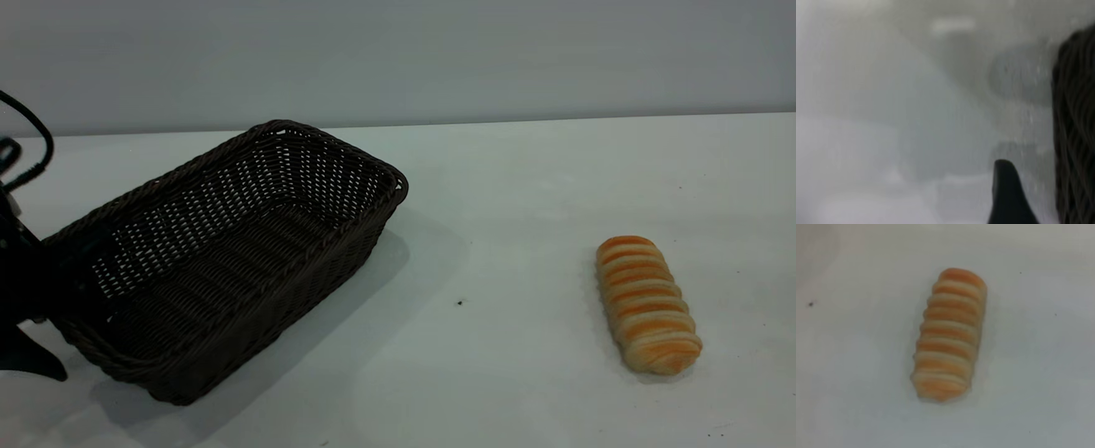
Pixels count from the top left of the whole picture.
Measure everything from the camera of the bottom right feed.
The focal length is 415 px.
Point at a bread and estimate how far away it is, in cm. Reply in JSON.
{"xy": [949, 334], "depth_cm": 41.2}
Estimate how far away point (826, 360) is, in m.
0.454
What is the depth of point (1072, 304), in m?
0.469
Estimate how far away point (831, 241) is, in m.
0.501
